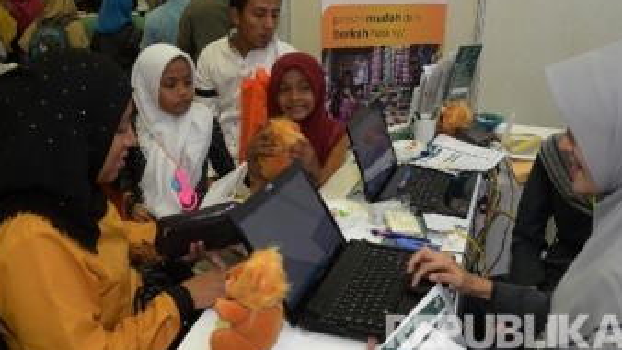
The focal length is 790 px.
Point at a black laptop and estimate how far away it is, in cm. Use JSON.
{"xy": [326, 260], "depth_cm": 164.3}
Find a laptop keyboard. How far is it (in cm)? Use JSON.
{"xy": [372, 290], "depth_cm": 154.3}
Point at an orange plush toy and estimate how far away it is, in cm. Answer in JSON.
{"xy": [251, 306], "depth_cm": 132.7}
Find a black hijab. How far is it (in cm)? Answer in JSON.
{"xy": [26, 174], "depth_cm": 130.7}
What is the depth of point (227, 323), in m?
1.375
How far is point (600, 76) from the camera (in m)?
1.321
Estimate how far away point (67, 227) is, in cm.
136.7
